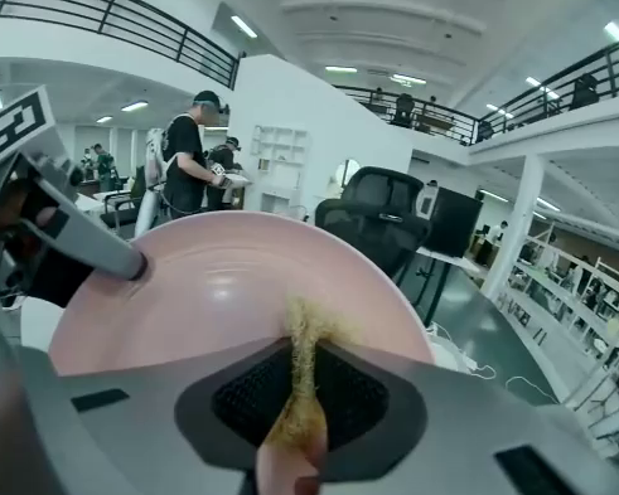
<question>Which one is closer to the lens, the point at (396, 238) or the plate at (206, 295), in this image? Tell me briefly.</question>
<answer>The plate at (206, 295) is closest.</answer>
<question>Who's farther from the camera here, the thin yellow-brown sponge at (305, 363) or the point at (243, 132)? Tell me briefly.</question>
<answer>That would be the point at (243, 132).</answer>
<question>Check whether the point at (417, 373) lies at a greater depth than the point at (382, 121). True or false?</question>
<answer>false</answer>
